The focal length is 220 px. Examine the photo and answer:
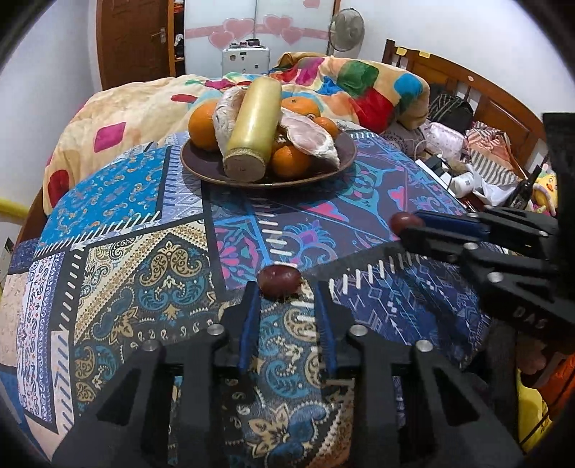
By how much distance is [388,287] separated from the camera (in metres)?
0.133

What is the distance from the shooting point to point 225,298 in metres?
0.124

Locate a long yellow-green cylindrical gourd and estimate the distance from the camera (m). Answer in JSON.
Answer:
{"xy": [254, 126], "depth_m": 0.159}

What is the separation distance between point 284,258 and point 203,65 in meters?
2.045

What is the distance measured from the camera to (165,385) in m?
0.054

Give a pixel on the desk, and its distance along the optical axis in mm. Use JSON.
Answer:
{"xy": [118, 248], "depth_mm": 143}

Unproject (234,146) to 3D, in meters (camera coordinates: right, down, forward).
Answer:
(-0.040, -0.063, 0.152)

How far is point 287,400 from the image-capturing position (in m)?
0.085

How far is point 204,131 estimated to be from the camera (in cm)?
20.2

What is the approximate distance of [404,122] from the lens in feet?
2.097

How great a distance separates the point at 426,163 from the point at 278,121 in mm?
621

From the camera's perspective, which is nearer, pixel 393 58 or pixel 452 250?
pixel 452 250

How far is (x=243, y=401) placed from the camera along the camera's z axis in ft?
0.274

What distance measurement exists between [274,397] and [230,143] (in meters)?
0.169

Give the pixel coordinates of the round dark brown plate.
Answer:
(201, 169)

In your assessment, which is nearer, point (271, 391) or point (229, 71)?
point (271, 391)

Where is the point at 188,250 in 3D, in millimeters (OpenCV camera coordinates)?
(-72, 13, 147)

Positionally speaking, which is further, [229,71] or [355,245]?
[229,71]

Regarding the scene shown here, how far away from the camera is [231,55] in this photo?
1.204m

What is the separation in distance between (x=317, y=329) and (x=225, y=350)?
60 millimetres
